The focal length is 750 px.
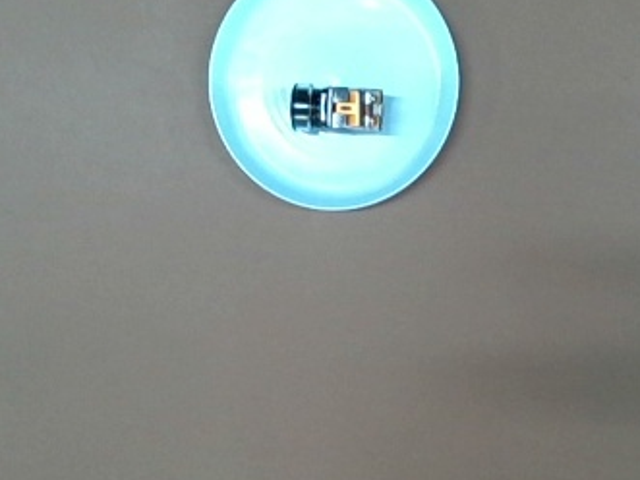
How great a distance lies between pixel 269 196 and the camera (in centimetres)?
59.3

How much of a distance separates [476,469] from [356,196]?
0.240 m

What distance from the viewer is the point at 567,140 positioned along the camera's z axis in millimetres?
560

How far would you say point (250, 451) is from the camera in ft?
2.009

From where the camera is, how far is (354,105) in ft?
1.784

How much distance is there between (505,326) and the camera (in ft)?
1.894

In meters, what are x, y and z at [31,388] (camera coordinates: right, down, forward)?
(-0.235, 0.122, 0.631)

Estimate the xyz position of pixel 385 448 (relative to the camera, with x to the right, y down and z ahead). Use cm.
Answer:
(5.4, 16.9, 59.8)

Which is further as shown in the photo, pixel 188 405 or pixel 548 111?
pixel 188 405

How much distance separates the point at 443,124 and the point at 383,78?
58 millimetres

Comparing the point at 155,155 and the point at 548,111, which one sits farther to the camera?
the point at 155,155

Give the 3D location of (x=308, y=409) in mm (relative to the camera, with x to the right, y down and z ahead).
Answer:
(-9, 137, 603)

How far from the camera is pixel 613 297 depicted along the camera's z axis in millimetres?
564

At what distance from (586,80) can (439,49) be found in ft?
0.372

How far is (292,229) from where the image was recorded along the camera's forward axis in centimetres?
59.3

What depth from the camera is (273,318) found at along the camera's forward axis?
60.0 cm

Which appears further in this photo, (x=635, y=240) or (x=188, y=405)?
(x=188, y=405)

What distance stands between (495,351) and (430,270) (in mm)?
83

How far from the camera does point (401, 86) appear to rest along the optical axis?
0.568m

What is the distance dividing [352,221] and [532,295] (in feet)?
0.498

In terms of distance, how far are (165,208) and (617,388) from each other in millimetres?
385
